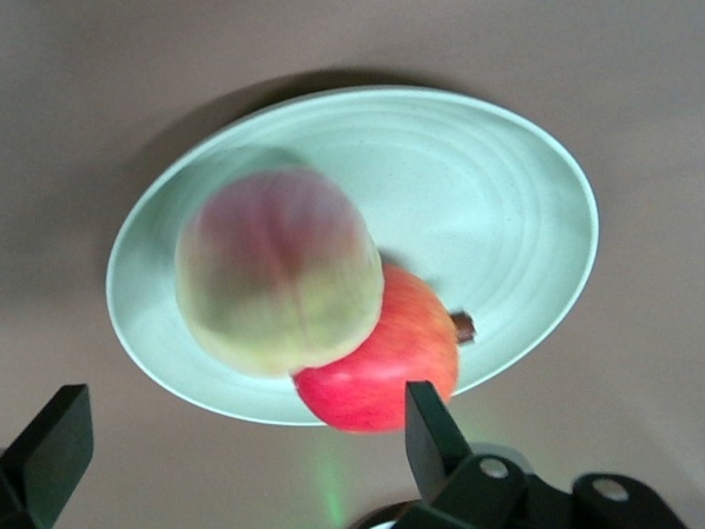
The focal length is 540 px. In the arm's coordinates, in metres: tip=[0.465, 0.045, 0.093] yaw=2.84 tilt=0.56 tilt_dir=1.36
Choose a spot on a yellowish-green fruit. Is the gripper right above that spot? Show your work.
Yellowish-green fruit: pixel (278, 274)
Going straight down, the gripper lands at: (247, 318)
Offset right in the image ≈ 0.011 m
Offset up in the image ≈ 0.012 m
Image right, in the arm's axes = (cos(yaw), sin(yaw)) = (cos(2.84), sin(2.84)) = (-0.955, 0.297)
Image up, in the arm's axes = (-sin(yaw), cos(yaw)) = (-0.297, -0.955)
Move = offset right · image right + offset up · image up = 0.011 · (-0.955, 0.297) + 0.012 · (-0.297, -0.955) = (-0.014, -0.008) m
New position = tip + move = (0.465, 0.045) + (-0.014, -0.008) = (0.451, 0.037) m
Distance to move = √((-0.014)² + (-0.008)²) = 0.016 m
Lined up (within 0.02 m)? 0.016 < 0.02, so yes
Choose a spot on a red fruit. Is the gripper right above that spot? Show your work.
Red fruit: pixel (391, 357)
Going straight down, the gripper lands at: (247, 318)
Offset right in the image ≈ 0.057 m
Offset up in the image ≈ -0.040 m
Image right, in the arm's axes = (cos(yaw), sin(yaw)) = (cos(2.84), sin(2.84)) = (-0.955, 0.297)
Image up, in the arm's axes = (-sin(yaw), cos(yaw)) = (-0.297, -0.955)
Move = offset right · image right + offset up · image up = 0.057 · (-0.955, 0.297) + (-0.040) · (-0.297, -0.955) = (-0.043, 0.055) m
New position = tip + move = (0.465, 0.045) + (-0.043, 0.055) = (0.422, 0.100) m
Distance to move = √((-0.043)² + 0.055²) = 0.070 m
Lined up (within 0.02 m)? 0.070 ≥ 0.02, so no
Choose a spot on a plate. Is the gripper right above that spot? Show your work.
Plate: pixel (488, 198)
Going straight down, the gripper lands at: (247, 318)
Offset right in the image ≈ 0.111 m
Offset up in the image ≈ -0.003 m
Image right, in the arm's axes = (cos(yaw), sin(yaw)) = (cos(2.84), sin(2.84)) = (-0.955, 0.297)
Image up, in the arm's axes = (-sin(yaw), cos(yaw)) = (-0.297, -0.955)
Move = offset right · image right + offset up · image up = 0.111 · (-0.955, 0.297) + (-0.003) · (-0.297, -0.955) = (-0.105, 0.036) m
New position = tip + move = (0.465, 0.045) + (-0.105, 0.036) = (0.360, 0.081) m
Distance to move = √((-0.105)² + 0.036²) = 0.111 m
Lined up (within 0.02 m)? 0.111 ≥ 0.02, so no
